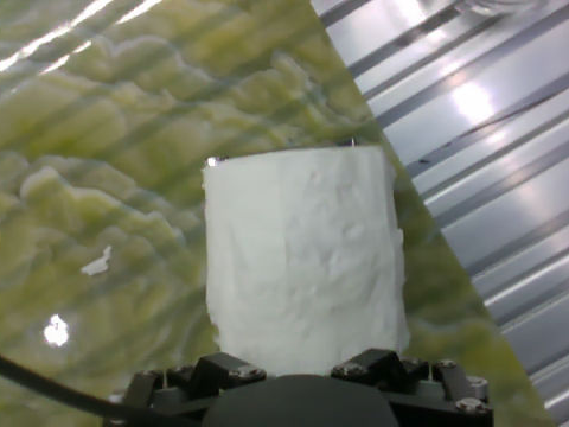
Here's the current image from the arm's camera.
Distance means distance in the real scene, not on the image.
> How far from the spot at (532, 61) is the spot at (357, 282)?
Somewhere around 209 millimetres.
> How far from the spot at (235, 303) is the spot at (84, 114)?
Somewhere around 201 millimetres.
> How far from the spot at (389, 246) is the spot at (244, 225)?
Somewhere around 72 millimetres.
> How far does the camera sit from the spot at (389, 246)?
That's 265 millimetres.
> Say the depth of the spot at (357, 282).
Depth: 257 millimetres.
> depth of the spot at (84, 114)
It's roughly 383 millimetres from the lens.
